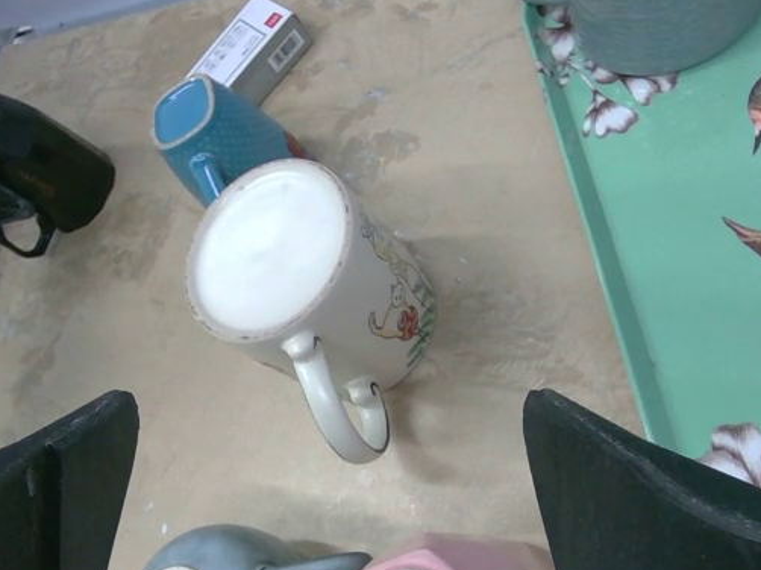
> Which direction should the grey mug at pixel [661, 12] be nudged, left or right, to bring it sideways toward the blue mug at pixel [219, 135] in the picture?
A. left
B. right
A
> After a 180-degree roll of the camera about its lens axis, is the grey mug at pixel [661, 12] pictured to the right or left of the blue mug at pixel [219, 135]?
A. right
B. left
B
> In pixel coordinates where y counts downward from the top row, which of the blue mug at pixel [219, 135] or the grey mug at pixel [661, 12] has the smaller y value?
A. the grey mug
B. the blue mug
A
